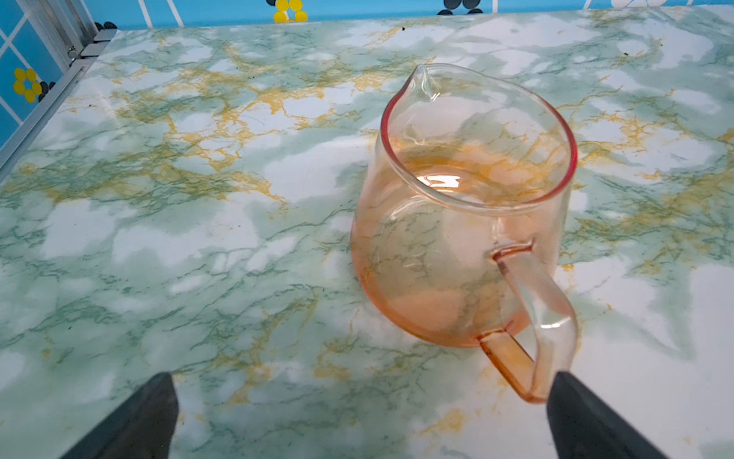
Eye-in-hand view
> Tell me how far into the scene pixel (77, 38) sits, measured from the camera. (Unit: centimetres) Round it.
38 cm.
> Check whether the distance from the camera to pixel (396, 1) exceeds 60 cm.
No.
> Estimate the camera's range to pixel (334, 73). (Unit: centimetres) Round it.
32 cm.
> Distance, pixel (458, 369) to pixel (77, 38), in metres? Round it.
0.48 m.
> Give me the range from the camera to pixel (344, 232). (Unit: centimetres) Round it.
23 cm.
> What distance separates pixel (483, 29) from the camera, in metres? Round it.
0.36 m.
